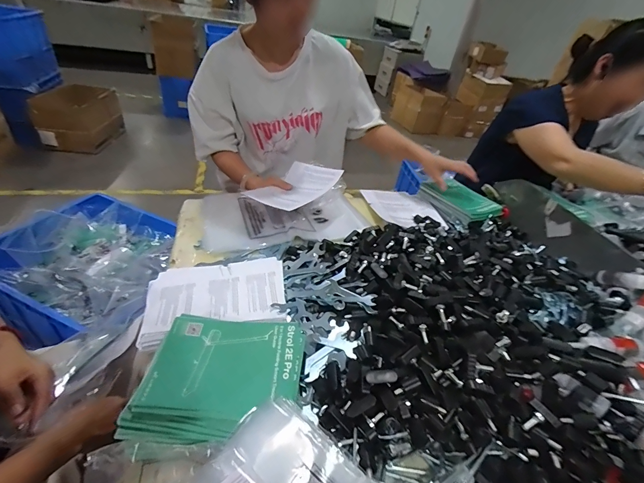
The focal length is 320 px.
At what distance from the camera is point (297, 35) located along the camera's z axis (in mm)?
801

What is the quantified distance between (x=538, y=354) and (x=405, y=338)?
0.560 ft

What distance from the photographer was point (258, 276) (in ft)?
1.93

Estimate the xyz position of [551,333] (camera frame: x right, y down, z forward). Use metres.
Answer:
(0.337, 0.135, 0.473)

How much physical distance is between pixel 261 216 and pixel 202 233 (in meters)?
0.14

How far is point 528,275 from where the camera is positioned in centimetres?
56.6

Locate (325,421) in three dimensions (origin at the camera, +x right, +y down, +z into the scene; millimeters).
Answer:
(4, 220, 395)

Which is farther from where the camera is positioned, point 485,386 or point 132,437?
point 485,386

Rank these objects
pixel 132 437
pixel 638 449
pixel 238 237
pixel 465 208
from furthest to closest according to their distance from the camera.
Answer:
pixel 465 208 → pixel 238 237 → pixel 638 449 → pixel 132 437

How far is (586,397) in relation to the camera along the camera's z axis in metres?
0.40

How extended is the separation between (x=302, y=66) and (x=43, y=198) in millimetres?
1933

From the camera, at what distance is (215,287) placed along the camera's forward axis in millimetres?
564

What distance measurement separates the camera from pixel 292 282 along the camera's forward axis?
585 mm

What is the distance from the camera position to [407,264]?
0.56 metres

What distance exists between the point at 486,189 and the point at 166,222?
1144 mm

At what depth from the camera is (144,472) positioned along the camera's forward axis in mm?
341

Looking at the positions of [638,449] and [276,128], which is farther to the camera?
[276,128]

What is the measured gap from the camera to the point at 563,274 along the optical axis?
1.823 ft

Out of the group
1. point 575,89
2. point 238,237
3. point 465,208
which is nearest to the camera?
point 238,237

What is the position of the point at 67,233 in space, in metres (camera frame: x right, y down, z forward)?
(-0.917, -0.028, 1.160)

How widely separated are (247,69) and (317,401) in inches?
30.29

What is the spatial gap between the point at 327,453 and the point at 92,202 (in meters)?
1.37

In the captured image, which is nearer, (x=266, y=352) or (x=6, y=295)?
(x=266, y=352)
